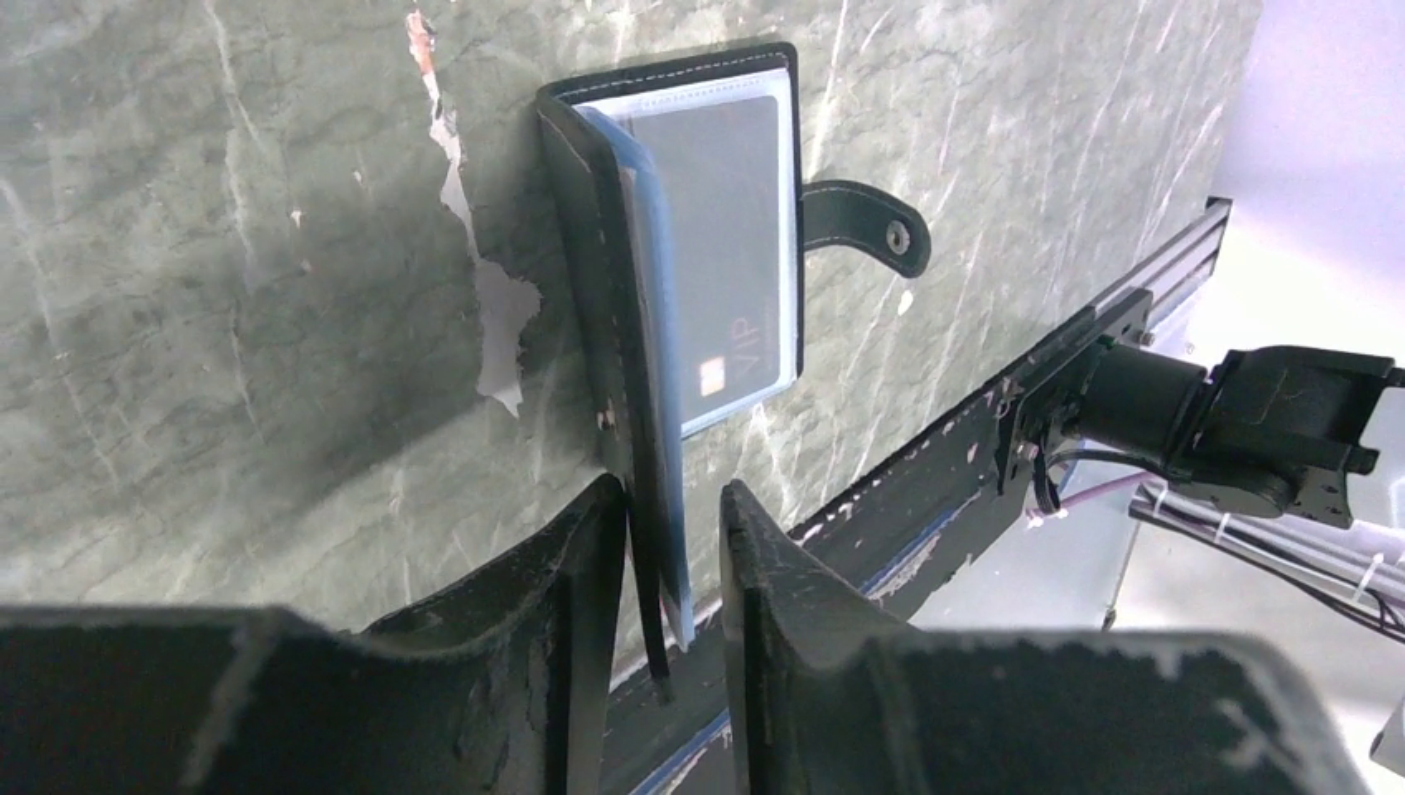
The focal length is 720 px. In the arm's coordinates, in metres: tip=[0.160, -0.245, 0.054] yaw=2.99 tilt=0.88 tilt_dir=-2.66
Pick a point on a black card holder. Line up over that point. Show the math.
Black card holder: pixel (695, 219)
Spot straight below the gripper: (540, 413)
Error right in the picture: about 0.046 m
Error up in the picture: about 0.044 m
Picture right, in the arm's axes = (cos(yaw), sin(yaw)) = (cos(2.99), sin(2.99)) = (-0.989, 0.151)
Picture up, in the arm's axes = (-sin(yaw), cos(yaw)) = (-0.151, -0.989)
Move = error right * picture right + error up * picture up = 0.046 * (-0.989, 0.151) + 0.044 * (-0.151, -0.989) = (-0.052, -0.037) m
Goal = tip + move = (0.160, -0.245) + (-0.052, -0.037) = (0.108, -0.282) m
Distance to move = sqrt((-0.052)^2 + (-0.037)^2) = 0.064 m
Lined up already (within 0.02 m)? 0.064 >= 0.02, so no
